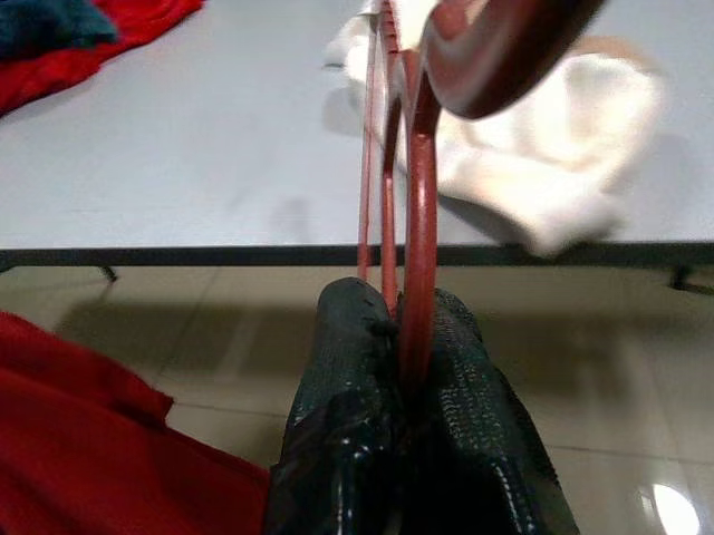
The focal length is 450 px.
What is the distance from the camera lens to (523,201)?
0.18 meters

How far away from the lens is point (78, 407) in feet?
0.88

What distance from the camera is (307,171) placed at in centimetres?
27.7

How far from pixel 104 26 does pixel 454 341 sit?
0.70m

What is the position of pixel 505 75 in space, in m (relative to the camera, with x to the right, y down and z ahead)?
(0.016, -0.021, 0.049)

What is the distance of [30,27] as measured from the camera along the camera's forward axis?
1.688 ft

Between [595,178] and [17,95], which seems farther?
[17,95]

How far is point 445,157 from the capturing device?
232mm

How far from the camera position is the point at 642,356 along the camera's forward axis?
89.3 cm

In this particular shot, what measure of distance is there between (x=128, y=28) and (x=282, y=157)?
1.618 feet

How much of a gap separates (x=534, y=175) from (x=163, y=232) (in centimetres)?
19.8

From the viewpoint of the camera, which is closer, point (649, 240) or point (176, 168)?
point (649, 240)

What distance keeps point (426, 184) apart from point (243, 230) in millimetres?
193

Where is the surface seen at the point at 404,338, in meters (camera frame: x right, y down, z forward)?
(0.007, 0.011, 0.065)

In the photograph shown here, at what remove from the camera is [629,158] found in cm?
18.1

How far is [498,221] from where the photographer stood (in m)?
0.21

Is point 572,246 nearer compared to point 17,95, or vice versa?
point 572,246
